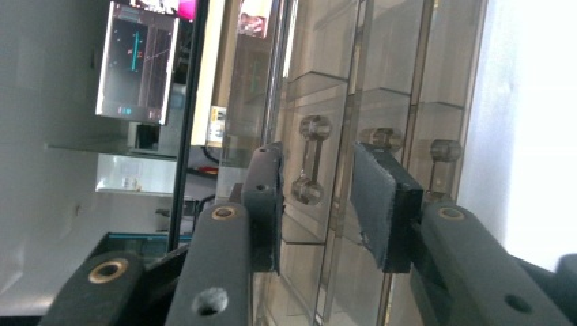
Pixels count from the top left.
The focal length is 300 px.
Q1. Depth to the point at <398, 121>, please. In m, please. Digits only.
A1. 0.127

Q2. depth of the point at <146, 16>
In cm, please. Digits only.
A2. 145.7

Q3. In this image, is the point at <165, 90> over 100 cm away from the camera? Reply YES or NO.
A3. YES

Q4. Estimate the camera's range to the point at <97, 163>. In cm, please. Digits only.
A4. 325.6

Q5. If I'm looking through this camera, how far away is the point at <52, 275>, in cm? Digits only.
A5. 288.7

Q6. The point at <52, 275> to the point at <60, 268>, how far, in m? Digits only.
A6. 0.083

